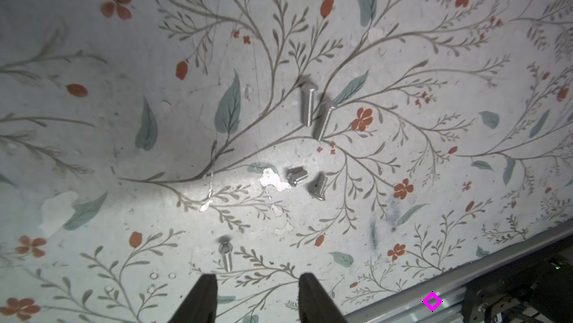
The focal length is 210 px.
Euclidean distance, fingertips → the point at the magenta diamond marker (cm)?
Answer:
25.7 cm
